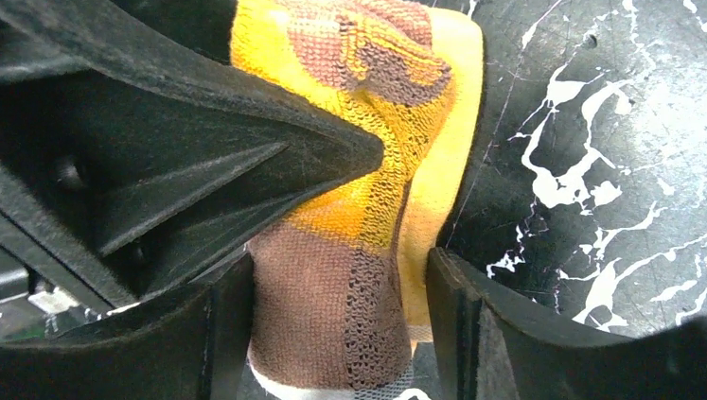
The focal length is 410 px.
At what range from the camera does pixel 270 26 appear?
97 millimetres

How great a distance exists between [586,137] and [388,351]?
8.9 cm

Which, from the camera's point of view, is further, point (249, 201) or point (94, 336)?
point (249, 201)

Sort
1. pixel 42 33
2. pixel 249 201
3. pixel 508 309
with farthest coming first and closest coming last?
pixel 249 201
pixel 508 309
pixel 42 33

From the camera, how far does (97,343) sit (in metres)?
0.06

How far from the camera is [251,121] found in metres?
0.09

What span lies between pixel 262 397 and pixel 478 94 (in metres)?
0.18

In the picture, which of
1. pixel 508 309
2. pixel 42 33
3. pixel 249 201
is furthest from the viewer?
pixel 249 201

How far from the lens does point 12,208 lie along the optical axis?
2.75 inches

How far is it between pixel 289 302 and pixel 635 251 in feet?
0.35

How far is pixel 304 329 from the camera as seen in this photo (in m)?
0.12

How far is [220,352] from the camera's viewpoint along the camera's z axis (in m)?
0.10

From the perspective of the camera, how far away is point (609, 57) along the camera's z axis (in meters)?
0.12

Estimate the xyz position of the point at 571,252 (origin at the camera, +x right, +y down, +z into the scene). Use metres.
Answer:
(0.071, 0.017, 0.130)

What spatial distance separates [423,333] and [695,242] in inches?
3.58

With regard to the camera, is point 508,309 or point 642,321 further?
point 642,321

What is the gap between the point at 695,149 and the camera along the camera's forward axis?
4.35 inches

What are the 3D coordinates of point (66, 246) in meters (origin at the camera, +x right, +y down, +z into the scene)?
(-0.055, 0.009, 0.080)

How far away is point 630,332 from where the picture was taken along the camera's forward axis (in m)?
0.13

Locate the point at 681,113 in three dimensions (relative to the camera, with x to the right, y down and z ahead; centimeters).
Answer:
(9.1, -2.4, 11.0)

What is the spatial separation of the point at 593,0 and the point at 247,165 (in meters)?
0.11

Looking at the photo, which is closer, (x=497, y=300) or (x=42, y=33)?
(x=42, y=33)

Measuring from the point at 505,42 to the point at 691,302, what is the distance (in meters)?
0.10
